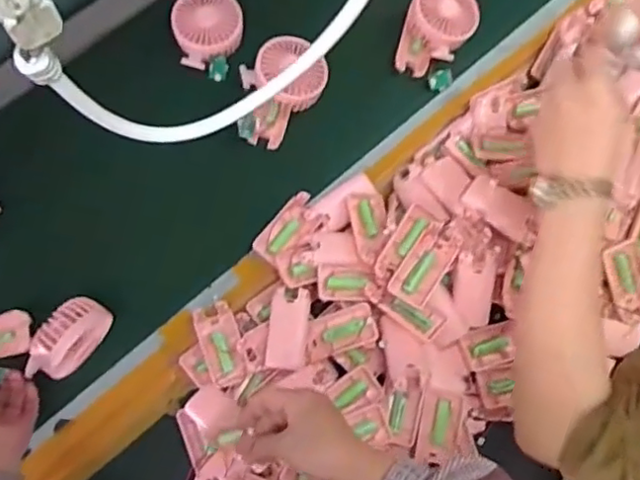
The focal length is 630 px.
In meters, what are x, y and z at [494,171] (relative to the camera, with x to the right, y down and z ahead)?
(0.210, -0.080, 0.762)

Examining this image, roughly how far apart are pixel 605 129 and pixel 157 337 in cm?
52.0

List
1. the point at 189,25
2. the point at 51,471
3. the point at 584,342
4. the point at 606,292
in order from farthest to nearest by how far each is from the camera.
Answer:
the point at 189,25 → the point at 606,292 → the point at 51,471 → the point at 584,342

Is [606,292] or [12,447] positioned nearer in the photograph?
[12,447]

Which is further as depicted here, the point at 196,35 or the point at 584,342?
the point at 196,35

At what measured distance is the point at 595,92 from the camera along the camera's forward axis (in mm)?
533

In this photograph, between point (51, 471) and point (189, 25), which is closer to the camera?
point (51, 471)

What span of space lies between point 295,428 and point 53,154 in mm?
462

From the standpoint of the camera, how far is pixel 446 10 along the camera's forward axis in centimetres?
85.6

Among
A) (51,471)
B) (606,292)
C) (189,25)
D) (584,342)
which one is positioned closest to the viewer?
(584,342)

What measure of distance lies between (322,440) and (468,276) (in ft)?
0.89

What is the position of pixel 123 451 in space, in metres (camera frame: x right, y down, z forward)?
(-0.222, 0.242, 0.700)

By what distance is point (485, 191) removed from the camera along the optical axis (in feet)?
2.34

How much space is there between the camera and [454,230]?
70.6 centimetres

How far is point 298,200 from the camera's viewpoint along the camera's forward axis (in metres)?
0.78

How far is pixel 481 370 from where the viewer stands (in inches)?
28.38

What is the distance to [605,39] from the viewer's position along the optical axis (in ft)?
1.95

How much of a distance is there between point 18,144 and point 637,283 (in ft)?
2.47

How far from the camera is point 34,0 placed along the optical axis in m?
0.20

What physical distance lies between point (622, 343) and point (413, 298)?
266mm

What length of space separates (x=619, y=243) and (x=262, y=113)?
1.516 feet

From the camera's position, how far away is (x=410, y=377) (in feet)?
2.21

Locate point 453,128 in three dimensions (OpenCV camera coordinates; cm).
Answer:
(17.2, -13.9, 81.3)
